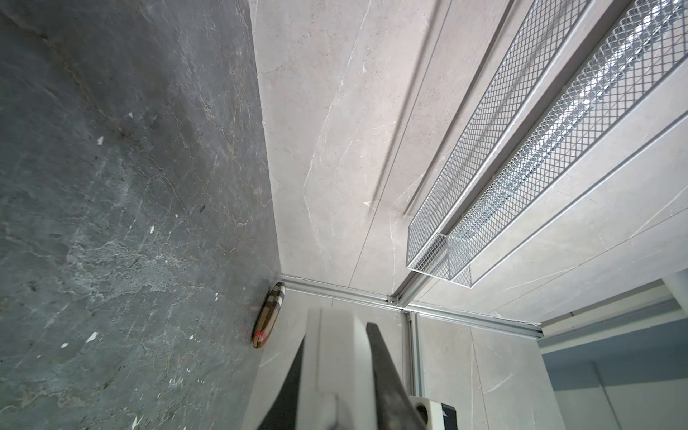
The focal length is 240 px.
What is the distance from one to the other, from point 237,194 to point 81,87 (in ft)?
0.69

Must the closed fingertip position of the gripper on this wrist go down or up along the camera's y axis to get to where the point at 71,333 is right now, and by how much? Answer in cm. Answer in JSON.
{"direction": "down", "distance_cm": 1.9}

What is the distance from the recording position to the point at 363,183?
48.5 centimetres

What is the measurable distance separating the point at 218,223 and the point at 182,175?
9.2 centimetres

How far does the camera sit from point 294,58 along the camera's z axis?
0.33 m

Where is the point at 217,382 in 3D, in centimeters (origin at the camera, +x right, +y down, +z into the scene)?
(-19.8, 26.1, 37.7)

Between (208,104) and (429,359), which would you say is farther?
(429,359)

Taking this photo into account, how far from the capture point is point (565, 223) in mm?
483

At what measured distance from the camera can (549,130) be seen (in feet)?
1.06

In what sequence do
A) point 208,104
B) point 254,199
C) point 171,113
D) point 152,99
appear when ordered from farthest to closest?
point 254,199 → point 208,104 → point 171,113 → point 152,99

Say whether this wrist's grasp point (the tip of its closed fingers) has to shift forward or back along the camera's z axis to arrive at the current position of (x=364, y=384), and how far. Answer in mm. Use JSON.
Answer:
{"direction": "back", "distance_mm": 37}

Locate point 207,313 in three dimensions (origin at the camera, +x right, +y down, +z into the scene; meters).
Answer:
(-0.171, 0.128, 0.301)

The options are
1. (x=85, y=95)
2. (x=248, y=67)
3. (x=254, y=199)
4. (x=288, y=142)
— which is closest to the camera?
(x=85, y=95)

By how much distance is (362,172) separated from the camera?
462 mm

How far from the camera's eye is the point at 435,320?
2.830ft

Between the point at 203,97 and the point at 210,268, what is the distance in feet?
0.59

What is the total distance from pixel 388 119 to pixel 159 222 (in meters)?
0.32

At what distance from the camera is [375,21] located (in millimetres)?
290

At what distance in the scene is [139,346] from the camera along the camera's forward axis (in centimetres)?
19.6

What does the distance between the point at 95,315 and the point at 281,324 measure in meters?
0.71

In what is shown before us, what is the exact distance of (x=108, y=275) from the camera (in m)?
0.15

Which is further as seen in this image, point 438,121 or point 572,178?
point 572,178

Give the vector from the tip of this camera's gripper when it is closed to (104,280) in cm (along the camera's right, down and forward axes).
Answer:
(-15.2, -0.5, 5.9)

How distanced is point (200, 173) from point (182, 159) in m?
0.03

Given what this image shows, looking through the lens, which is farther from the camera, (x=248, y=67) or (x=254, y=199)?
(x=254, y=199)

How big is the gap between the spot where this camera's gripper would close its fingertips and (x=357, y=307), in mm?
822

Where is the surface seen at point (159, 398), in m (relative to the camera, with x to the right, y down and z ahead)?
(-0.179, 0.177, 0.235)
